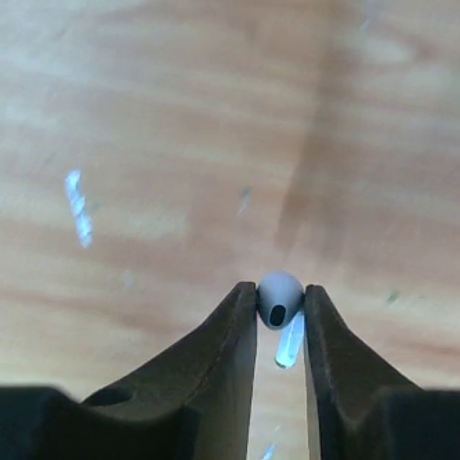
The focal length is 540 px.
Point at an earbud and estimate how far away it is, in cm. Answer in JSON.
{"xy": [282, 293], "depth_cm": 14.5}
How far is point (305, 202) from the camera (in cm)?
16.6
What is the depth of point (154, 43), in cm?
13.6
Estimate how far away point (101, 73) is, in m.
0.14
